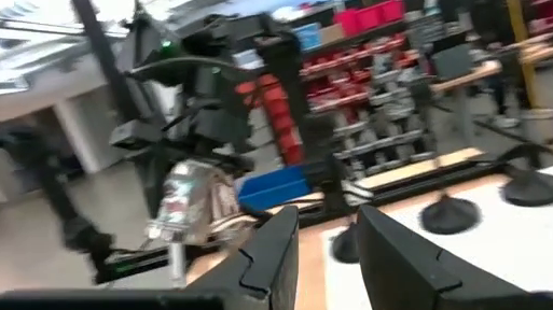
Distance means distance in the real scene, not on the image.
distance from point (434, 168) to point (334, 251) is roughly 54.0 cm
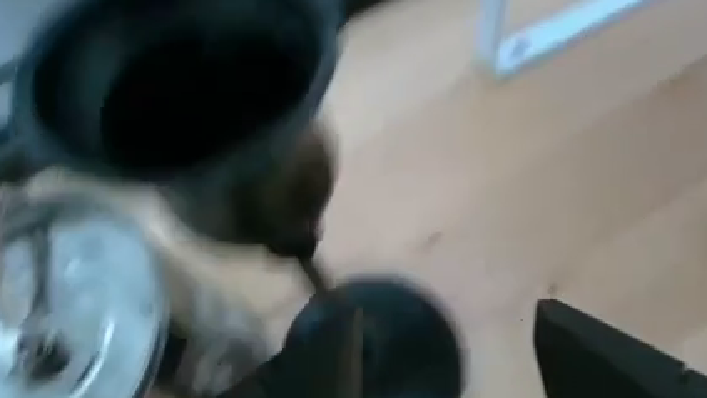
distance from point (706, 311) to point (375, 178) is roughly 14.2 cm
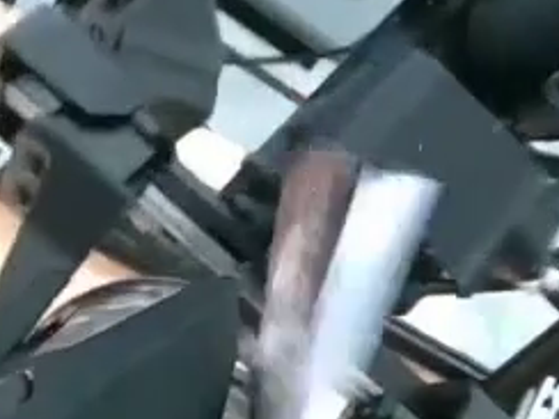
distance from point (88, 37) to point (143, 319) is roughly 11.9 cm
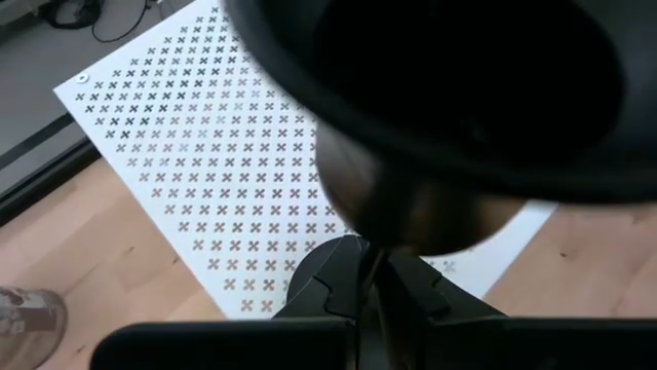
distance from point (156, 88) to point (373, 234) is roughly 24.6 cm
